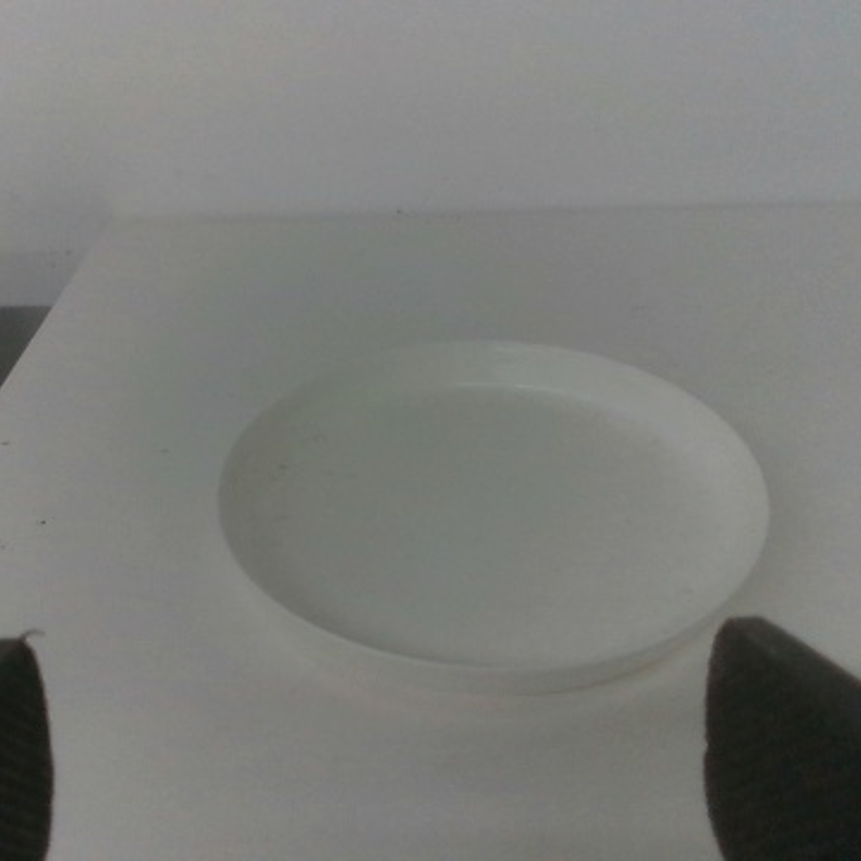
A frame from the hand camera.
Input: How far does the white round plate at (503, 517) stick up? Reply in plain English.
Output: It's 1.6cm tall.
